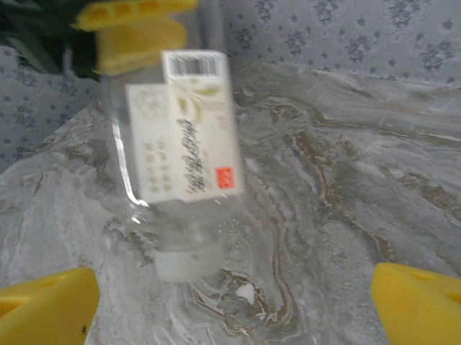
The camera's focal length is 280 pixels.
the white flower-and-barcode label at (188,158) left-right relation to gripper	left
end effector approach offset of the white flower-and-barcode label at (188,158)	0.07 m
